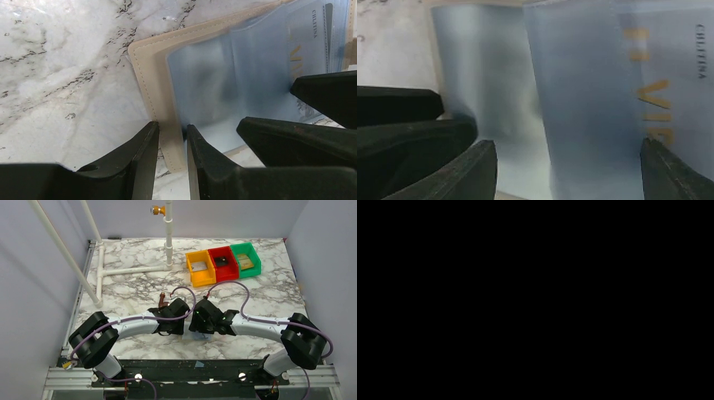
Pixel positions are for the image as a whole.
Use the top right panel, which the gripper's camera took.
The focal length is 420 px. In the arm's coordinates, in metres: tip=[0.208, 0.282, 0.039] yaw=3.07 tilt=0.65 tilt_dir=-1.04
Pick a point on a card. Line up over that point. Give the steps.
Card: at (661, 93)
Going straight down, the gripper lands at: (580, 137)
Offset right in the image ≈ 0.030 m
Offset up in the image ≈ 0.020 m
Image right, in the arm's axes = (cos(yaw), sin(yaw)) = (cos(3.07), sin(3.07)) = (-0.997, 0.072)
Image up, in the arm's axes = (-sin(yaw), cos(yaw)) = (-0.072, -0.997)
Move = offset right × image right + offset up × image up = 0.030 × (-0.997, 0.072) + 0.020 × (-0.072, -0.997) = (-0.031, -0.018) m
Goal = tip + move = (0.208, 0.282) + (-0.031, -0.018) = (0.177, 0.264) m
Length of the move = √((-0.031)² + (-0.018)²) = 0.036 m
Already lined up (within 0.02 m)? 0.036 ≥ 0.02, so no
